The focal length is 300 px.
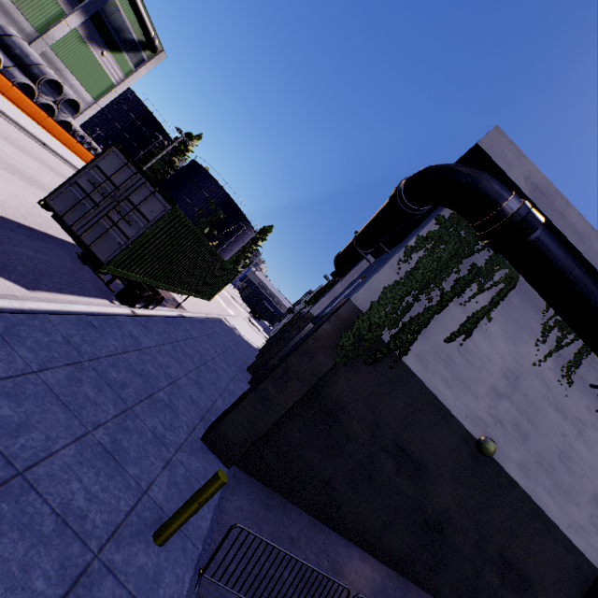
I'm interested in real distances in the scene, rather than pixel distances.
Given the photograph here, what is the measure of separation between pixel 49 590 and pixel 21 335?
376cm

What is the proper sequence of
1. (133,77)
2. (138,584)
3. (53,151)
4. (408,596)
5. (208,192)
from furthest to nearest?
1. (208,192)
2. (133,77)
3. (53,151)
4. (408,596)
5. (138,584)

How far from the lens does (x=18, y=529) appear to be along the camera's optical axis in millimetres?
2947

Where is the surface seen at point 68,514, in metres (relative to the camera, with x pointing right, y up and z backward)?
(-2.64, -2.47, -3.43)

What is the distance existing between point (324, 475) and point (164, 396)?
4484 mm

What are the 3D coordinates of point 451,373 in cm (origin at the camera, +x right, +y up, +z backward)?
(413, -201, -808)

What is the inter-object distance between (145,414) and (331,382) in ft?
14.3

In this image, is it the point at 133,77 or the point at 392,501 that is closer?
the point at 392,501

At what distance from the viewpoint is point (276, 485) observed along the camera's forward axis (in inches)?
298

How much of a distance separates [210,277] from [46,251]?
668cm

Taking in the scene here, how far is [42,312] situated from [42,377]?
5.94ft

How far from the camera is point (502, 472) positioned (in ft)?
26.2

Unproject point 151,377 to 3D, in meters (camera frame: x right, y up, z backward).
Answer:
(-3.65, -1.96, -7.41)

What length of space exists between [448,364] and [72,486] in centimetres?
814

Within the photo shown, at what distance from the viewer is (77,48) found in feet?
94.9

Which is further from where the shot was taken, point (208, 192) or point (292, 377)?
point (208, 192)

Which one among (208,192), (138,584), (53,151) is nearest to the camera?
(138,584)

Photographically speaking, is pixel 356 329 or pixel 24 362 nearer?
pixel 24 362

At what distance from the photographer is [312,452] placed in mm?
7691

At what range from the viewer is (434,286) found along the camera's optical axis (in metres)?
7.65

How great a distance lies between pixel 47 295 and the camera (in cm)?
695

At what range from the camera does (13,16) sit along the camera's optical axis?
2416 cm

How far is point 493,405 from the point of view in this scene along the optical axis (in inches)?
319
